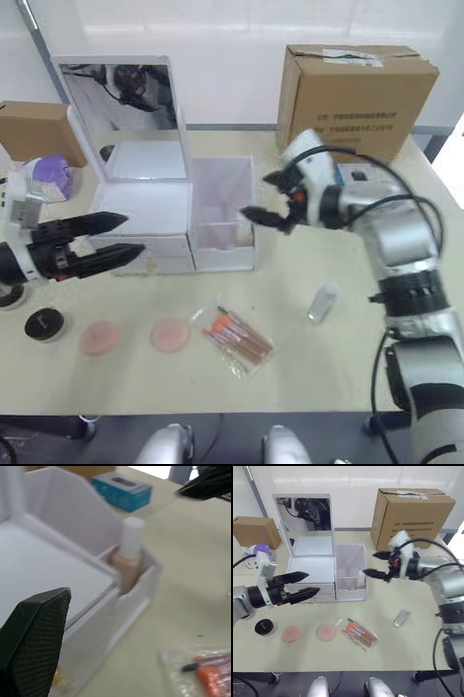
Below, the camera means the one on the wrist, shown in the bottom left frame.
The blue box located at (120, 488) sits 54.5 centimeters from the camera.
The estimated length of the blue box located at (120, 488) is 14.3 centimeters.
